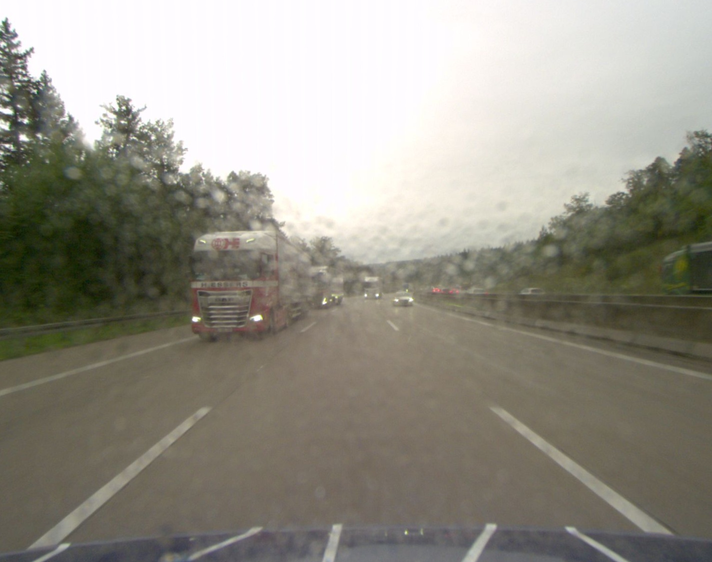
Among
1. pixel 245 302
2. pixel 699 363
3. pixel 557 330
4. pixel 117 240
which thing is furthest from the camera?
pixel 117 240

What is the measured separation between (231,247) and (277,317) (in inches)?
138

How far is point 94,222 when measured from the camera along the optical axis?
21.6 metres

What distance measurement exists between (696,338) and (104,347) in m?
16.0

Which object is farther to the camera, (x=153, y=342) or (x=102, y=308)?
(x=102, y=308)

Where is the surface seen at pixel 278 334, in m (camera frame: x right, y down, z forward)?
(-3.14, 2.14, 17.70)

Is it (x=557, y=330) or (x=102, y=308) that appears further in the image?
(x=102, y=308)

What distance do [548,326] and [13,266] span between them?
22.2 metres

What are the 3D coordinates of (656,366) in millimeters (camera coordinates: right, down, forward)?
(5945, 1728, 9287)

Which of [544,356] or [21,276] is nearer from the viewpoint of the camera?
[544,356]

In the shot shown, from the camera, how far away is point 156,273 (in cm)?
3003

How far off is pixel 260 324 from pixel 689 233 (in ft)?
193

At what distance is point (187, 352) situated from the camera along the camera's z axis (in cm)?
1294

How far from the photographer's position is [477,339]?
47.2 ft

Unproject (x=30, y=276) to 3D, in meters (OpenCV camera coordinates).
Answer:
(-15.04, -0.17, 20.30)

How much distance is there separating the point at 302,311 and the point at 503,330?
11794 millimetres

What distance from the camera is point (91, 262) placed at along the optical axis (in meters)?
24.6

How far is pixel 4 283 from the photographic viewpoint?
18.1 m

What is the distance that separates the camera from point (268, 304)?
50.8 feet

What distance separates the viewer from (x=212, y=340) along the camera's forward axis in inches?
622

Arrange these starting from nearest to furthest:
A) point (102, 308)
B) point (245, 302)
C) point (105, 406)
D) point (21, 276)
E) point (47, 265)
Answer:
point (105, 406) < point (245, 302) < point (21, 276) < point (47, 265) < point (102, 308)

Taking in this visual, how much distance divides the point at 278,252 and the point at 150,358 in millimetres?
7166

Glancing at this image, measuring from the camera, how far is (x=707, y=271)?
90.7ft
